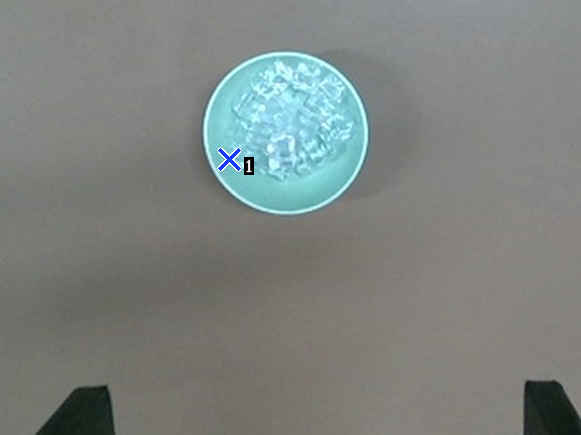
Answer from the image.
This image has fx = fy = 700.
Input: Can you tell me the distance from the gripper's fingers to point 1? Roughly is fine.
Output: Around 44 cm, I'd say.
